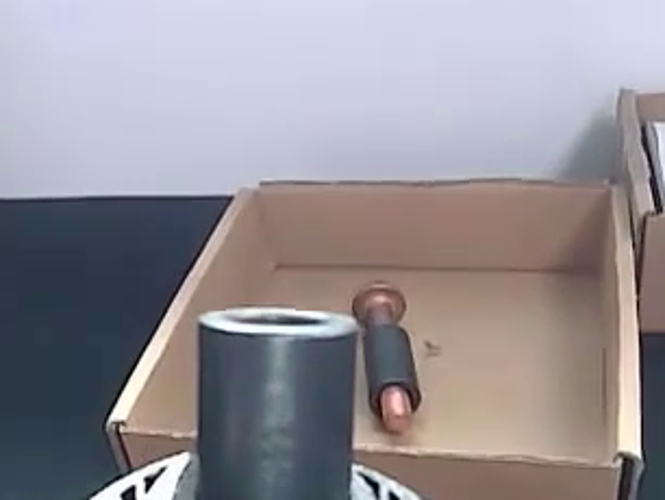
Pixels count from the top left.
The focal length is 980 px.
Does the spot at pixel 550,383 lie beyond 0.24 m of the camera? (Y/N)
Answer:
Y.
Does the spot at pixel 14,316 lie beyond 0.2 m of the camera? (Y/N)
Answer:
Y.
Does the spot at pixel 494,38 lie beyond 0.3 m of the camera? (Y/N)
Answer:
Y.
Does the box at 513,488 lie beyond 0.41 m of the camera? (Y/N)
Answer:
N.
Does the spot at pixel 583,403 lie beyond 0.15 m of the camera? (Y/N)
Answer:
Y.
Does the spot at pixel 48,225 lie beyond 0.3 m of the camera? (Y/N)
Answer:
Y.
